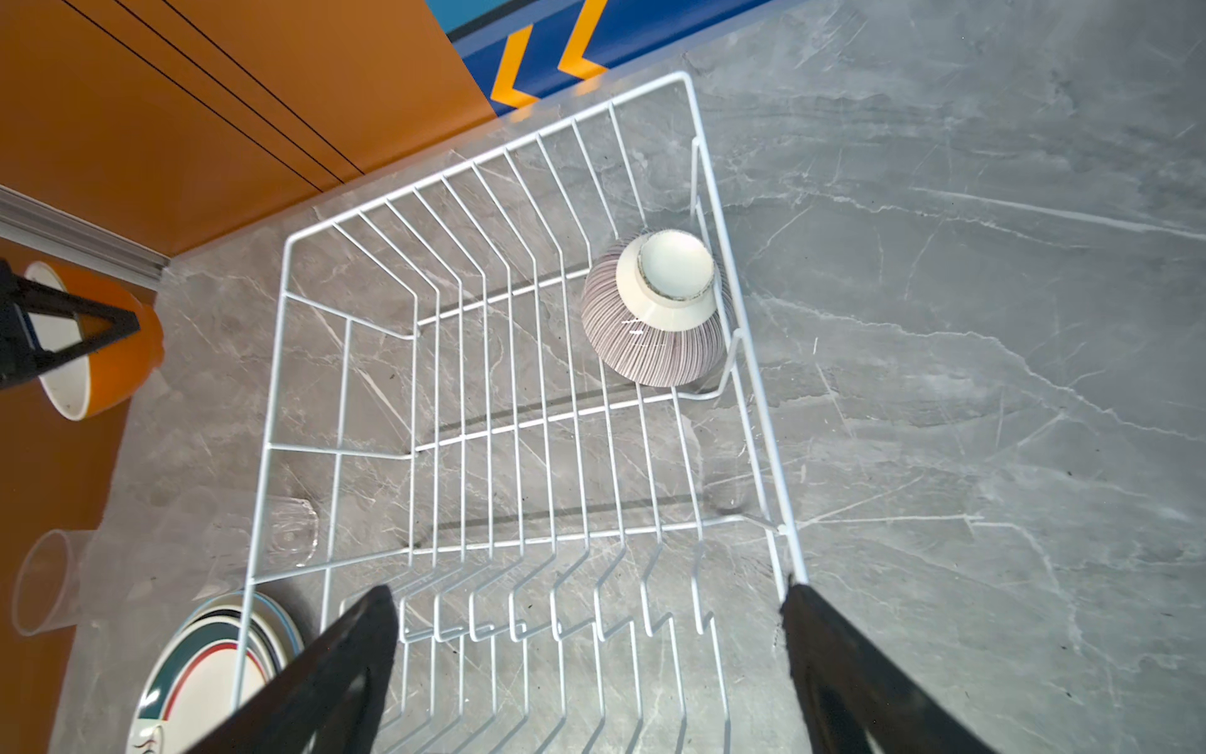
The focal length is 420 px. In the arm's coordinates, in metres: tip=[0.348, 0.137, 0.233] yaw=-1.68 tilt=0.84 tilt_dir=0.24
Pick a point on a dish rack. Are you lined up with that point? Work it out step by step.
Dish rack: at (563, 614)
Where the gripper would land, going straight down: (698, 540)
Error right in the picture ≈ -0.100 m
Error up in the picture ≈ -0.049 m
Picture right, in the arm's axes = (cos(yaw), sin(yaw)) = (cos(-1.68), sin(-1.68)) = (-0.109, -0.994)
Picture up, in the arm's axes = (-sin(yaw), cos(yaw)) = (0.994, -0.109)
Move = error right · picture right + error up · picture up = -0.100 · (-0.109, -0.994) + (-0.049) · (0.994, -0.109) = (-0.038, 0.105) m
Goal = tip + move = (0.348, 0.137) + (-0.038, 0.105) = (0.310, 0.242) m
Length of the move = √((-0.038)² + 0.105²) = 0.112 m
Lined up (within 0.02 m)? 0.112 ≥ 0.02, so no
